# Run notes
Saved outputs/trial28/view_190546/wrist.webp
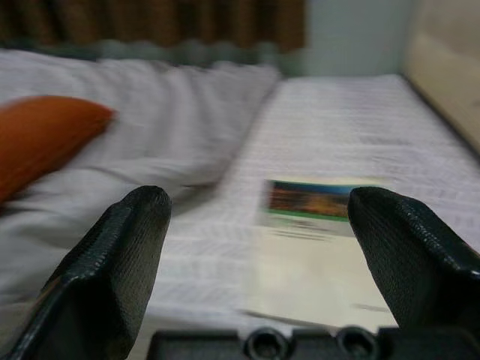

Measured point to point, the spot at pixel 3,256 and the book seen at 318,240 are 23 cm apart.
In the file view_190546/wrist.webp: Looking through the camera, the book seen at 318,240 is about 24 cm away.
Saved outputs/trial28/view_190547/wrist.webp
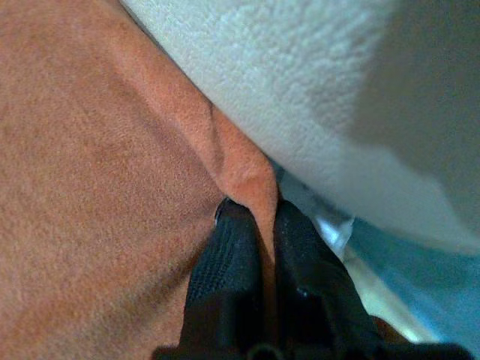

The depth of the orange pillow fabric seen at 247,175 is 8 cm.
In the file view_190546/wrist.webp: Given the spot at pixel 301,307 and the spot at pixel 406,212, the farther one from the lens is the spot at pixel 301,307.
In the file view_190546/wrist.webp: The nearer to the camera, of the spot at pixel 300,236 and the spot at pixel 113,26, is the spot at pixel 300,236.
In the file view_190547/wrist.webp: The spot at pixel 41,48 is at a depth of 9 cm.
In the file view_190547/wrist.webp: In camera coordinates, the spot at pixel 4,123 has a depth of 8 cm.
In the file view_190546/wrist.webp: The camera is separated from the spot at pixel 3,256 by 22 cm.
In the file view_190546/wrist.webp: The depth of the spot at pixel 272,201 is 29 cm.
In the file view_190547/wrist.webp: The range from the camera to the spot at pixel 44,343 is 6 cm.
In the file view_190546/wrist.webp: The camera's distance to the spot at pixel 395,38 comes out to 76 cm.
